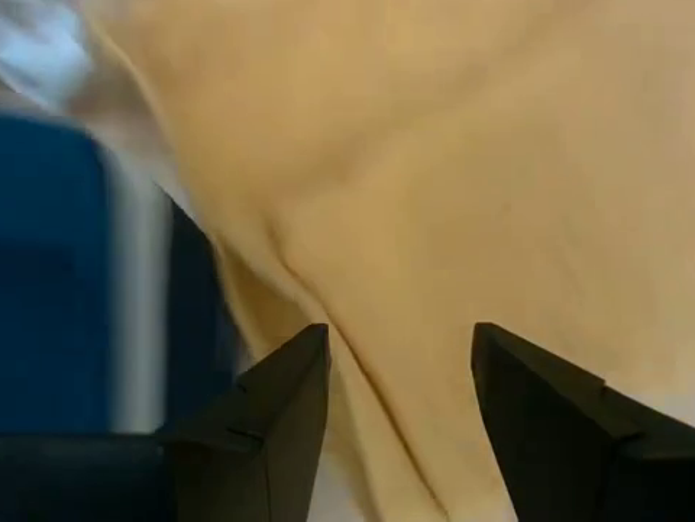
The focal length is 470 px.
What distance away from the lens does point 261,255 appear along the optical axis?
0.769 feet

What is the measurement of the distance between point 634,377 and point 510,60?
0.532 ft

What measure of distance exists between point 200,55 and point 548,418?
0.27 m

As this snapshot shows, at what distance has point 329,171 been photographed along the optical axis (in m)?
0.24

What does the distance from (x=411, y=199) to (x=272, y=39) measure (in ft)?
0.40

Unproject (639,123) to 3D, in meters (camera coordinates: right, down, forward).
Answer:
(0.138, -0.065, 0.221)

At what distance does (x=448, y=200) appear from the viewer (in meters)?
0.23

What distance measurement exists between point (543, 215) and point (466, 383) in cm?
8.7

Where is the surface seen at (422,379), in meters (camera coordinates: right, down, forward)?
(0.035, 0.055, 0.217)

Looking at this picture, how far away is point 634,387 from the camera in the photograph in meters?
0.20

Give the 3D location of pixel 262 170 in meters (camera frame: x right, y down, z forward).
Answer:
(-0.045, -0.048, 0.249)

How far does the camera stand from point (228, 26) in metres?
0.27

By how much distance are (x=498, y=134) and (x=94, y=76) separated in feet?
0.75

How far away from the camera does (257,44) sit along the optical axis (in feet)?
0.87

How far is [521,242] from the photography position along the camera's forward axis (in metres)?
0.22

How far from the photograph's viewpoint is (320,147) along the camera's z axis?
24.8 centimetres

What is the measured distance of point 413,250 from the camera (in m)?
0.23

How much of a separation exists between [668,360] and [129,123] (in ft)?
0.98
